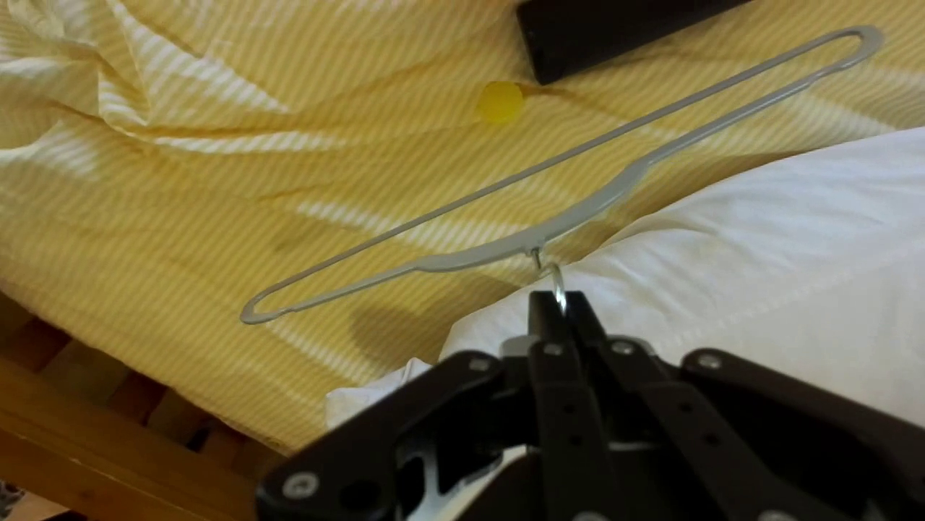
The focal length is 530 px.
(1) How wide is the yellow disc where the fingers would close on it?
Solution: Something like 33mm.
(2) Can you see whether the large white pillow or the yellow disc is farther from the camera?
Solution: The yellow disc, by depth.
